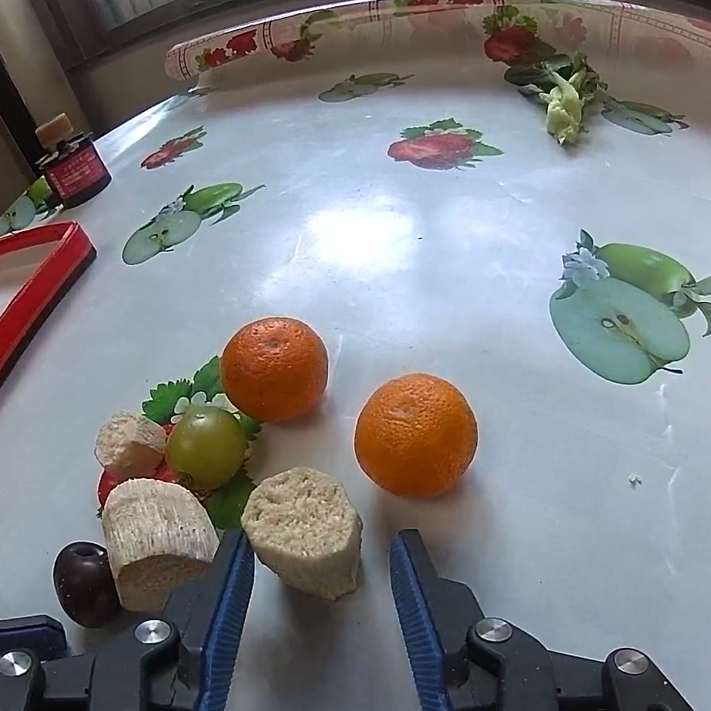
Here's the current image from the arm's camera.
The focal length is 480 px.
How broad is the small beige chunk at (300, 520)? In m, please. Answer in JSON. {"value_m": 0.026}
distance camera the plum at (85, 589)
In m, please. Answer in JSON. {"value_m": 0.124}
